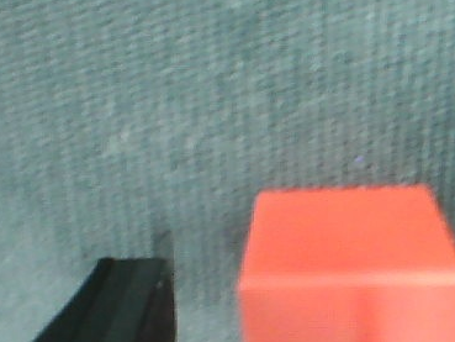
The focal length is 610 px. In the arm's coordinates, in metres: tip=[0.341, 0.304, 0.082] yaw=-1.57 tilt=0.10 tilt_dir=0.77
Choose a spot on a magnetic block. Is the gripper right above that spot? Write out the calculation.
Magnetic block: pixel (352, 306)
Going straight down, the gripper lands at: (309, 284)
Offset right in the picture ≈ 0.007 m
Offset up in the picture ≈ 0.011 m (measured parallel to the ground, though from here the point appears below the landing spot)
Picture right, in the arm's axes = (cos(yaw), sin(yaw)) = (cos(-1.57), sin(-1.57)) = (0.001, -1.000)
Picture up, in the arm's axes = (-sin(yaw), cos(yaw)) = (1.000, 0.001)
Move = offset right * picture right + offset up * picture up = 0.007 * (0.001, -1.000) + 0.011 * (1.000, 0.001) = (0.011, -0.007) m
Target = tip + move = (0.341, 0.304) + (0.011, -0.007) = (0.352, 0.297) m
Length of the move = sqrt(0.011^2 + (-0.007)^2) = 0.013 m
Lined up (within 0.02 m)? 0.013 < 0.02, so yes
